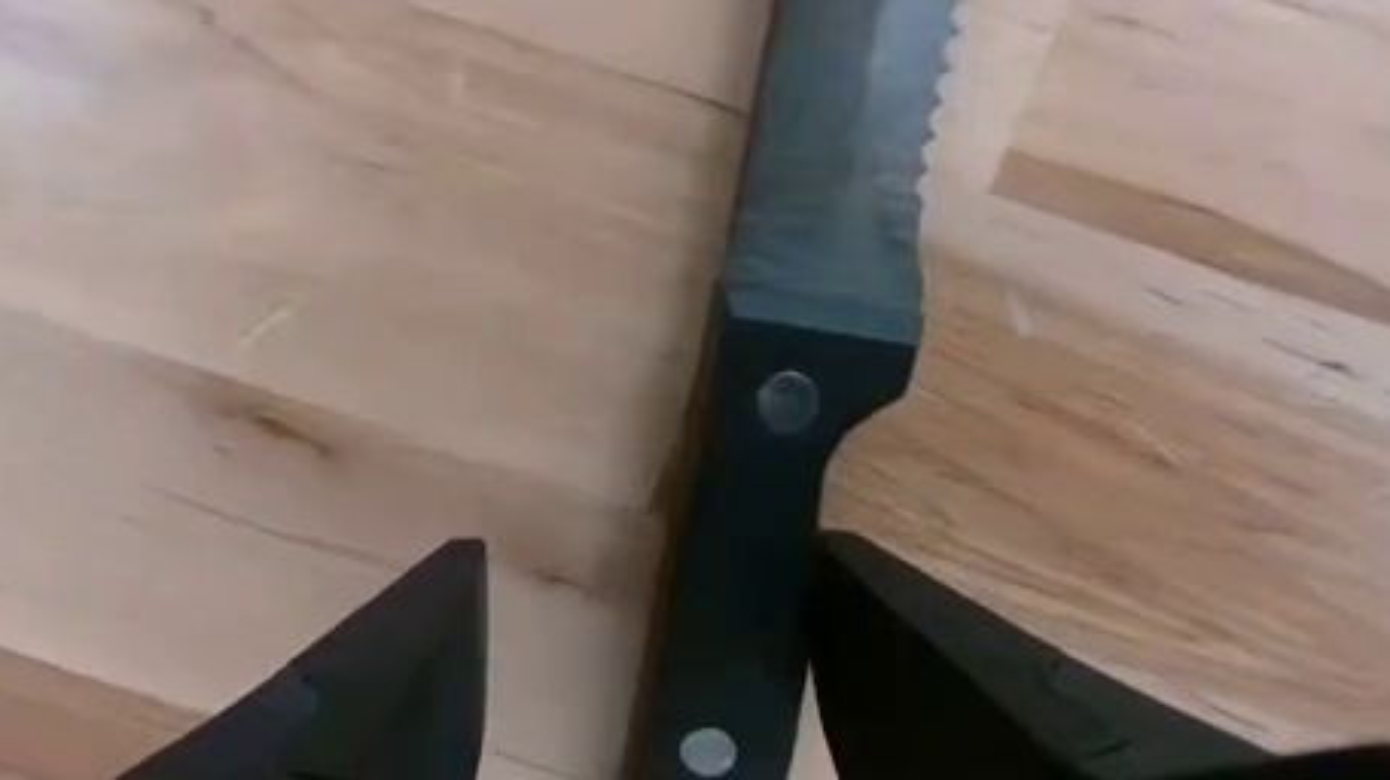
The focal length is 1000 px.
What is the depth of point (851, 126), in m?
0.074
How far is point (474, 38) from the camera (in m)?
0.073
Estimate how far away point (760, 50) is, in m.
0.073
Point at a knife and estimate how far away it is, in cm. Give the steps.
Pixel: (818, 297)
Opposite edges: (703, 383), (868, 414)
Size in the image = √((868 - 703)² + (414 - 383)²) = 168 px
Actual size ≈ 1.3 cm
Depth = focal length × actual size / size in the image = 1000 × 1.3 / 168 = 7.7 cm
